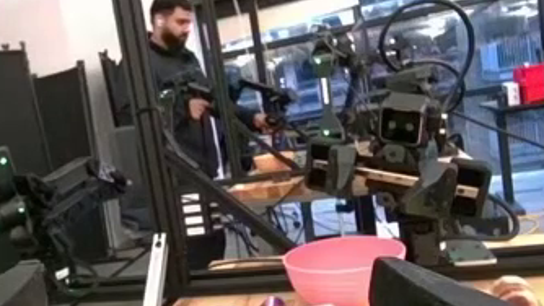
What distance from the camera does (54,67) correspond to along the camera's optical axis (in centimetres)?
376.5

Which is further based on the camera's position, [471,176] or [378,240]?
[378,240]

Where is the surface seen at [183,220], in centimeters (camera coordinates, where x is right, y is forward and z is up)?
(-13.9, 81.4, -10.5)

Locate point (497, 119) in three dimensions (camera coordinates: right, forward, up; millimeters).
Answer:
(1483, 3941, 211)

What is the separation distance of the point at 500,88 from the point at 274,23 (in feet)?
5.197

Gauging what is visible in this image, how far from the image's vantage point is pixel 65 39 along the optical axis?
377.3cm

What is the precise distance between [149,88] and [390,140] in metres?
0.359

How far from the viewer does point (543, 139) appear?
3.988m

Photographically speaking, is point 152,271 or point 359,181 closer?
point 359,181

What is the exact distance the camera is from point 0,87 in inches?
126.23

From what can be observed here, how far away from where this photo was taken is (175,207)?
800mm

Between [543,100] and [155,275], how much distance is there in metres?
3.634

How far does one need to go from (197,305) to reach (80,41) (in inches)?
135.77

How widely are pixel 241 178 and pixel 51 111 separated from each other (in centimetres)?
203.8

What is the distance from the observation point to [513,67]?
3.892 meters

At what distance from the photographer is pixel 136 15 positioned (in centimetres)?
77.3

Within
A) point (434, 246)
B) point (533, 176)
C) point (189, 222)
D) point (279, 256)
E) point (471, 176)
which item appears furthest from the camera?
point (533, 176)

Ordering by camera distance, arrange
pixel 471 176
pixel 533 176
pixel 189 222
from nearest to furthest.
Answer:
pixel 471 176 → pixel 189 222 → pixel 533 176

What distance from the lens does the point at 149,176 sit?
31.06 inches

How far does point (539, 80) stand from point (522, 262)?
11.440ft

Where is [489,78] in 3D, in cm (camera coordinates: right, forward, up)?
(143.5, 397.5, 48.8)

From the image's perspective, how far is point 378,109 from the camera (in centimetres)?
60.8
